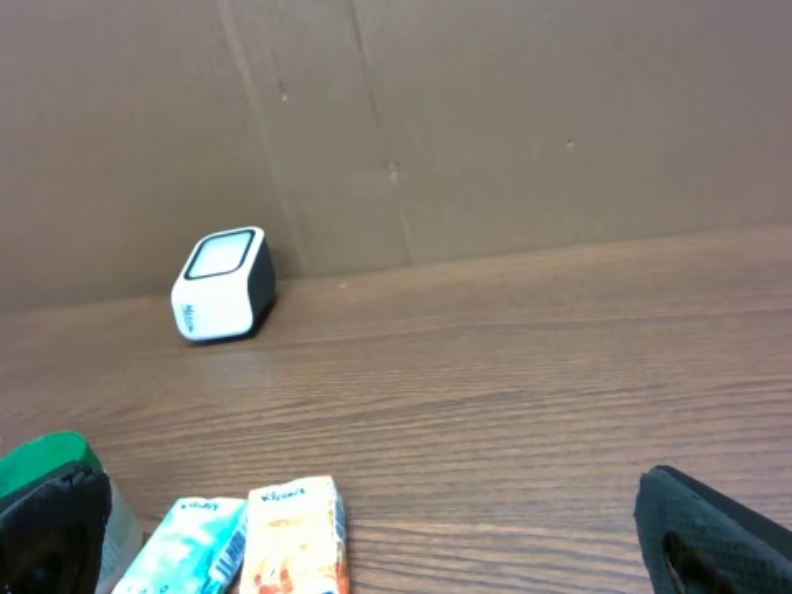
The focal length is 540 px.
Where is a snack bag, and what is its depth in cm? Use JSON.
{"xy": [297, 537], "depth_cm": 28.7}
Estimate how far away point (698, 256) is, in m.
0.510
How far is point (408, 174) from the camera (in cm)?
60.5
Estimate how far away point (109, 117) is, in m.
0.669
